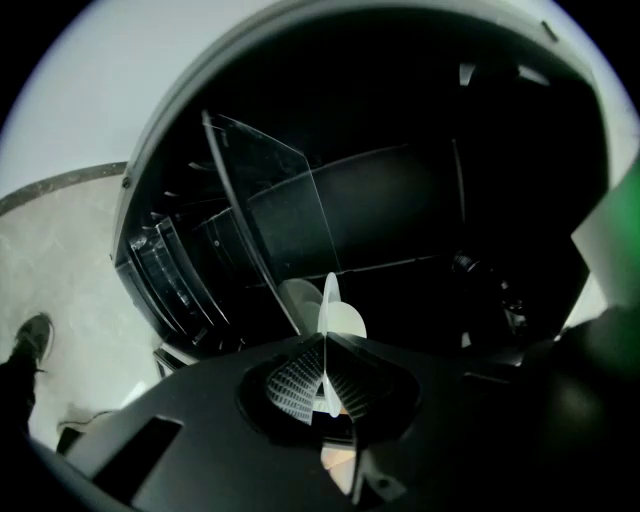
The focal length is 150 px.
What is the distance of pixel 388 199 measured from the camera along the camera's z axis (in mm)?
314

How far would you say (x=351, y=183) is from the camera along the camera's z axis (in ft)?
1.035

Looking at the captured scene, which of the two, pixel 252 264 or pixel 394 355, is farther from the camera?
pixel 252 264

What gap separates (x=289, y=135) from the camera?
0.508ft

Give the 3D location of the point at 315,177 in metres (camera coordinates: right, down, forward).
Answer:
(-0.015, -0.182, 0.321)

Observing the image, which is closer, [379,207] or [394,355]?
[394,355]

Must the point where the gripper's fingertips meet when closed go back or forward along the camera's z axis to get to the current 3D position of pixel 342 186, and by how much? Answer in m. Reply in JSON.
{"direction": "forward", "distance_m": 0.212}

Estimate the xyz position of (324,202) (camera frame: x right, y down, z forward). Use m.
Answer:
(0.006, -0.129, 0.345)

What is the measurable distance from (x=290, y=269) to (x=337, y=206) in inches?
9.00

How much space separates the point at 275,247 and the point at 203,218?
10.19 inches

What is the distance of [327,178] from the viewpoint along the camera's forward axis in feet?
1.046

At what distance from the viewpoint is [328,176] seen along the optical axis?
0.317 metres

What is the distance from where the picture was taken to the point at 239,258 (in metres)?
0.469

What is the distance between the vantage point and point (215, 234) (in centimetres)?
44.0

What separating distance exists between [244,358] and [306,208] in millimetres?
339

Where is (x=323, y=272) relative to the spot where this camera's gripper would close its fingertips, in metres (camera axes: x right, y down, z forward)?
(-0.004, -0.009, 0.320)

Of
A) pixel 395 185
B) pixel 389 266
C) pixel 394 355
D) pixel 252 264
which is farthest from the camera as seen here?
pixel 252 264

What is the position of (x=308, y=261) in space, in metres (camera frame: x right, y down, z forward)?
(-0.038, 0.013, 0.424)

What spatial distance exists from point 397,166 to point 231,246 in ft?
1.706

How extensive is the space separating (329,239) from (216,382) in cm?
36.1

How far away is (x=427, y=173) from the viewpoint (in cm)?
26.6

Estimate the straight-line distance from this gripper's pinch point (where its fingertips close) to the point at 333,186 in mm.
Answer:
305

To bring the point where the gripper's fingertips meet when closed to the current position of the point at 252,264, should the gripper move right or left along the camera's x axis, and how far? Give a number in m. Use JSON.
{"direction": "left", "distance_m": 0.236}

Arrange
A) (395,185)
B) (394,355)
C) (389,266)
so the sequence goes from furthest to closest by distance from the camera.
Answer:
(389,266)
(395,185)
(394,355)

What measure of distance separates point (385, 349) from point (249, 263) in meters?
0.484

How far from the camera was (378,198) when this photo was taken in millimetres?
318
